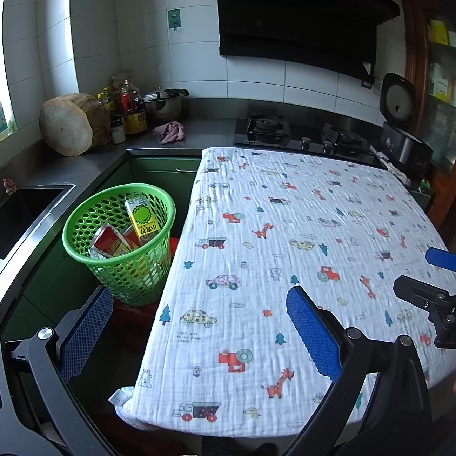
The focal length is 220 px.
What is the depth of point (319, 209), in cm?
46.1
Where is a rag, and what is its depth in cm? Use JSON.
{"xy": [171, 132], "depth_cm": 87.2}
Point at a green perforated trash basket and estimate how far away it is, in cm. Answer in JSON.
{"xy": [119, 246], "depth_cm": 43.2}
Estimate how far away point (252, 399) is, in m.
0.20
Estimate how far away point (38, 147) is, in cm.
81.1
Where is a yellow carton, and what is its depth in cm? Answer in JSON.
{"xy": [141, 218], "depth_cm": 48.6}
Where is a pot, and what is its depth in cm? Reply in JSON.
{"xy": [163, 102], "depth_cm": 95.0}
